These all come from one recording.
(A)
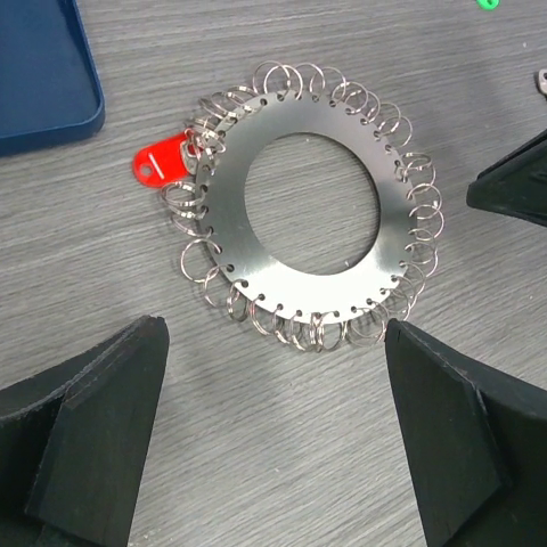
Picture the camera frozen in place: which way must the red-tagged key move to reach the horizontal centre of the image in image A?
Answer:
right
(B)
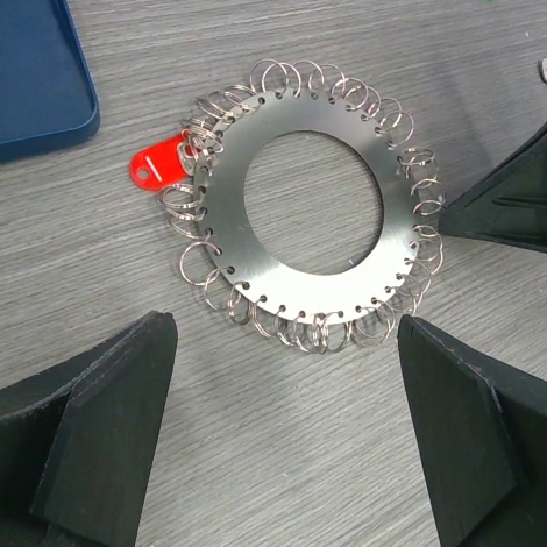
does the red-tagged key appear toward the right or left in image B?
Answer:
left
